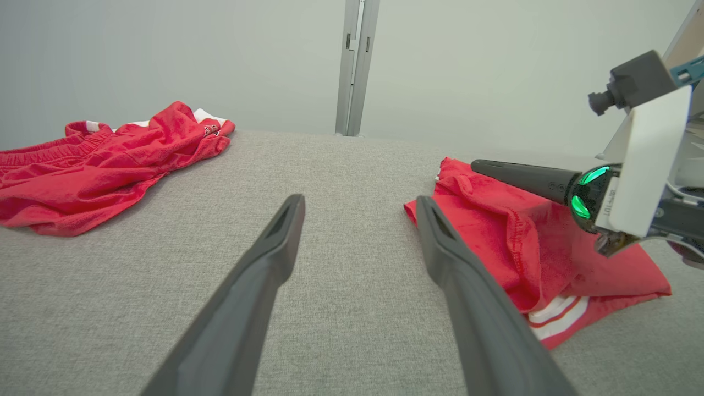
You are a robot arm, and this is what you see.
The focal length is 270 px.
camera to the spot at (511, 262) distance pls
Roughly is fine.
0.20 metres

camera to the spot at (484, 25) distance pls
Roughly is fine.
0.68 metres

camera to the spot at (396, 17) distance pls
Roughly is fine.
0.65 metres

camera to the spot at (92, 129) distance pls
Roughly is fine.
0.35 metres

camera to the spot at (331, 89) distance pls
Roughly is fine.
0.73 metres

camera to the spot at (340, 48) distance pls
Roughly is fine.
0.67 metres

